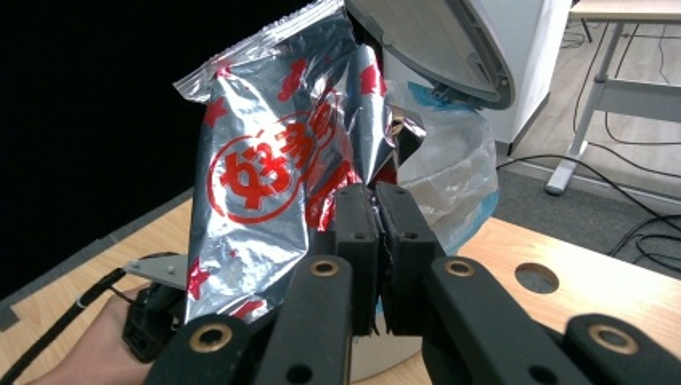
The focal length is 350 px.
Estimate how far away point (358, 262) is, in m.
0.080
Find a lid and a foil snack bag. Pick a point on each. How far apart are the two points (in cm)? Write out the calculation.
Lid: pixel (434, 32), depth ≈ 24.3 cm
Foil snack bag: pixel (289, 90), depth ≈ 15.7 cm
Gap in the image plane ≈ 11.1 cm
Depth gap = 24.3 − 15.7 = 8.6 cm
Total distance = √(gap in the image plane² + depth gap²) = √(11.1² + 8.6²) = 14.0 cm
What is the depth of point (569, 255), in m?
0.456
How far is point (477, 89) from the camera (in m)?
0.255
